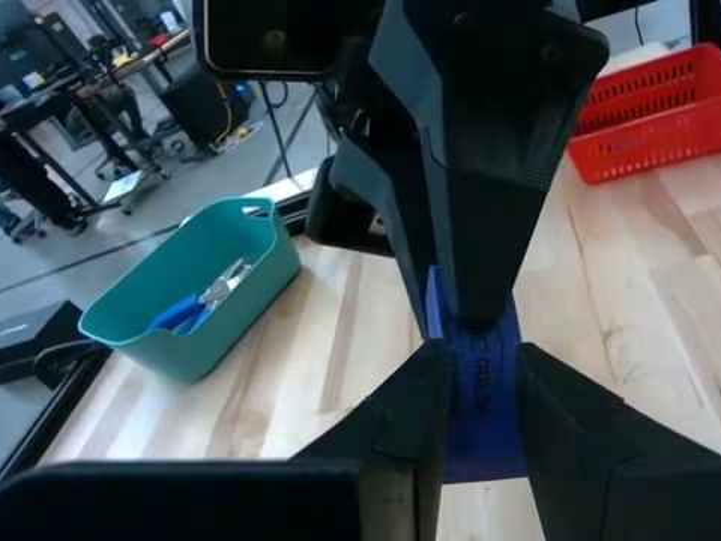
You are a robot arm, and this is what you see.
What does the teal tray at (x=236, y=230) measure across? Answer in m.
0.186
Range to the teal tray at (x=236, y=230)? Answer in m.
0.582
